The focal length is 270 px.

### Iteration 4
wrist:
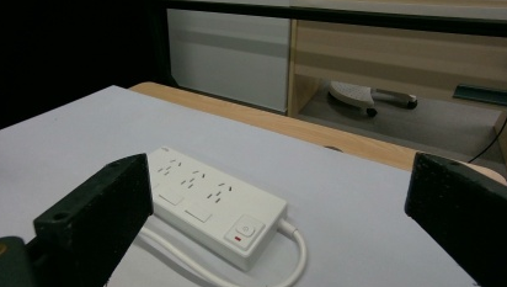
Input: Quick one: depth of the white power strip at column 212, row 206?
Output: About 30.6 centimeters.
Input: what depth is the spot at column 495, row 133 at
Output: About 158.4 centimeters.
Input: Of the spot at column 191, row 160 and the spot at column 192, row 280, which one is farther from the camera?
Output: The spot at column 191, row 160.
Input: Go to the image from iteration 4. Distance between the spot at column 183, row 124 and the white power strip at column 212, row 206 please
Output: About 24.5 centimeters.

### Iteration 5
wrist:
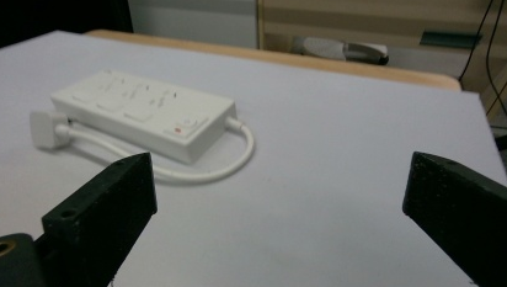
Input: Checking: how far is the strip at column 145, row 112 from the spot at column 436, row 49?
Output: About 145.8 centimeters.
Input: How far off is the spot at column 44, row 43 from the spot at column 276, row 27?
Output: About 118.0 centimeters.
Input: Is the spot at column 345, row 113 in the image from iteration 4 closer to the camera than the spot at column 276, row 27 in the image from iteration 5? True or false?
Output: False.
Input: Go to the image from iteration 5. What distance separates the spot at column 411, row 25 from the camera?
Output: About 125.5 centimeters.
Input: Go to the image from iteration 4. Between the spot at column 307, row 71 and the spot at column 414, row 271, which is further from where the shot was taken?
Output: The spot at column 307, row 71.
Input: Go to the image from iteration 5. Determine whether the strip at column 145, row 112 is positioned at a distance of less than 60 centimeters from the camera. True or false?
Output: True.
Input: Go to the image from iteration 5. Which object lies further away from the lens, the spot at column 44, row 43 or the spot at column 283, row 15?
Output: The spot at column 283, row 15.
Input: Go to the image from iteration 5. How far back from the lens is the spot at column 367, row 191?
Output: About 21.9 centimeters.
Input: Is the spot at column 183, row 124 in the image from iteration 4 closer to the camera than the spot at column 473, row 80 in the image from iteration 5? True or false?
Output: True.
